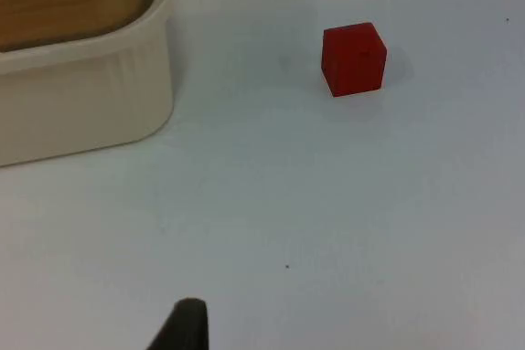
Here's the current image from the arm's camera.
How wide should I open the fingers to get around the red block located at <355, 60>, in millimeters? 71 mm
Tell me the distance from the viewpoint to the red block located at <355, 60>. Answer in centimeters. 53.8 cm
